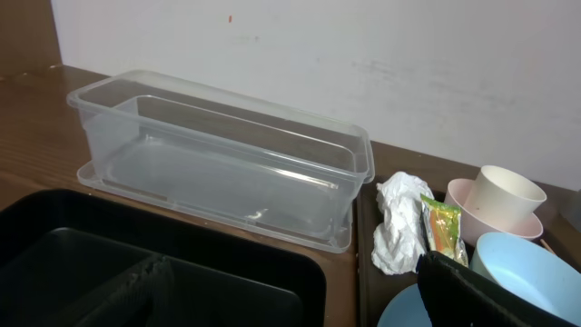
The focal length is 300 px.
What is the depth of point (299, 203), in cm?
32.5
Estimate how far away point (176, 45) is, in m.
0.582
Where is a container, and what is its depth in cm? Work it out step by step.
Pixel: (204, 151)
Edge pixels: (81, 119), (358, 192)
Apparent size = √((358 − 81)² + (192 − 119)²) = 286 px
Real size ≈ 29.4 cm
Depth = focal length × real size / apparent size = 300 × 29.4 / 286 = 30.8 cm
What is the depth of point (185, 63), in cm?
59.8
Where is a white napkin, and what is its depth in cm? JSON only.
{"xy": [398, 239], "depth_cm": 32.7}
